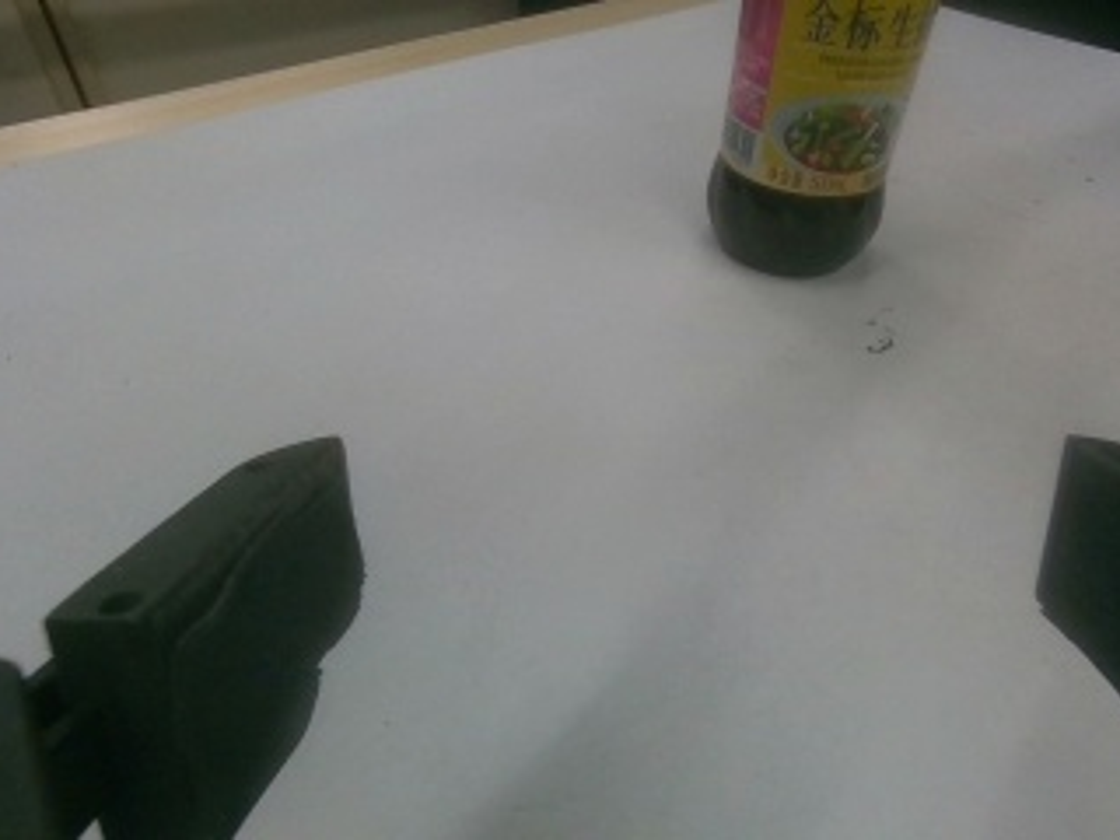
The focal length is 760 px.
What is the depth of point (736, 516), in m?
0.20
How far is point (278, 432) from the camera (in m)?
0.21
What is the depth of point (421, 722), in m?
0.15
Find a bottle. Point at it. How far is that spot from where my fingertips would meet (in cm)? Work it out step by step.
Where the fingertips would meet: pixel (684, 471), depth ≈ 11.4 cm
Bottle: pixel (806, 159), depth ≈ 24.7 cm
Forward = object depth - fingertip depth = 24.7 - 11.4 = 13.3 cm
Right of the fingertips ≈ 5.1 cm
Down from the fingertips ≈ -9.3 cm
Straight-line distance = √(forward² + right² + down²) = √(13.3² + 5.1² + (-9.3)²) = 17.0 cm
